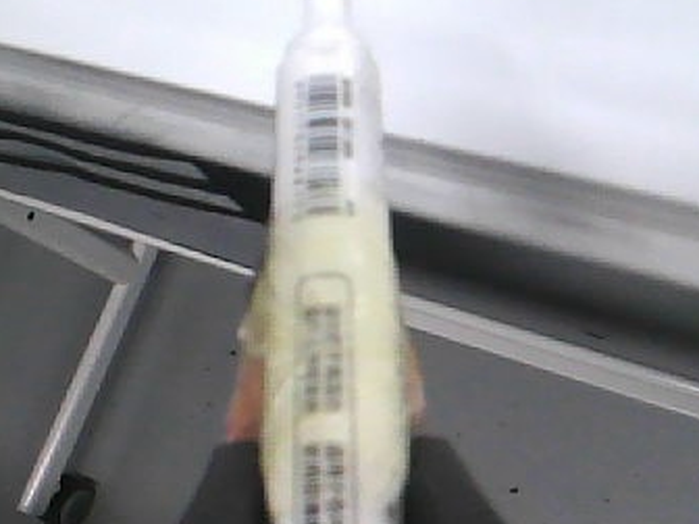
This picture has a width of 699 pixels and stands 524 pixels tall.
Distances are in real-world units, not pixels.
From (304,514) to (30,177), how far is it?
1.871 feet

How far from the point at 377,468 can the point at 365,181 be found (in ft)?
0.123

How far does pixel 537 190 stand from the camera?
0.755 ft

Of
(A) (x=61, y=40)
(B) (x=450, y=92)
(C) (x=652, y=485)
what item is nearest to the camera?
(B) (x=450, y=92)

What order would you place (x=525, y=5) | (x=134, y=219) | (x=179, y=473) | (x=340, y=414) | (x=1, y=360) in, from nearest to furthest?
1. (x=340, y=414)
2. (x=525, y=5)
3. (x=134, y=219)
4. (x=179, y=473)
5. (x=1, y=360)

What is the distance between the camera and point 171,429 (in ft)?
3.906

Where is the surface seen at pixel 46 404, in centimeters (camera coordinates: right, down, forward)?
(-37.5, 17.6, 126.3)

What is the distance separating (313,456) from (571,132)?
13.4 centimetres

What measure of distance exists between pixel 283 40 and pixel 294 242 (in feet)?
0.433

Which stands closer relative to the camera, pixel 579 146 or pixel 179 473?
pixel 579 146

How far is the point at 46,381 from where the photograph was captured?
1.272 meters

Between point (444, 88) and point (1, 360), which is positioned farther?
point (1, 360)

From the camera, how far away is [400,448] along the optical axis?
0.106m

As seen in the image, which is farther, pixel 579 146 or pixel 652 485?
pixel 652 485

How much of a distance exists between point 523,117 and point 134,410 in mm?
1058

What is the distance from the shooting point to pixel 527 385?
105.7 cm

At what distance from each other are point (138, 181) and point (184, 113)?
0.852ft

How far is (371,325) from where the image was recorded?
11.2cm

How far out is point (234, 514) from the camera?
9.6 cm

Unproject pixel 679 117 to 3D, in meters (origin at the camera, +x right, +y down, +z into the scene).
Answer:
(0.065, -0.029, 0.202)

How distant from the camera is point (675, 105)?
0.201 meters

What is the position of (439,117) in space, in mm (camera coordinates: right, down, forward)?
(21, -33, 233)

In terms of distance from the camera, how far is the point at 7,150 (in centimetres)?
56.7
